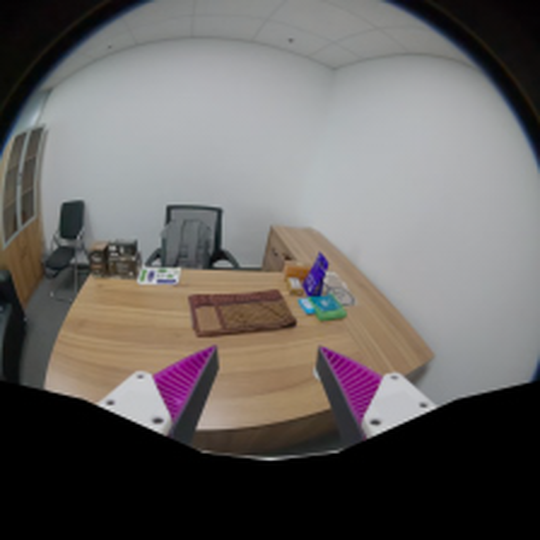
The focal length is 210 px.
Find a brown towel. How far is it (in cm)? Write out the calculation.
Position in the image: (242, 312)
Endpoints: (192, 316), (291, 310)
Size in pixels = √((291 − 192)² + (316 − 310)²) = 99 px
Actual size ≈ 36.8 cm
Depth = focal length × actual size / size in pixels = 210 × 36.8 / 99 = 78.1 cm
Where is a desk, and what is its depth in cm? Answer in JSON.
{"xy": [121, 338], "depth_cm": 51.7}
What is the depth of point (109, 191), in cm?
143.2
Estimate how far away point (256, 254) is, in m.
2.28
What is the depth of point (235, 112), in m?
1.47
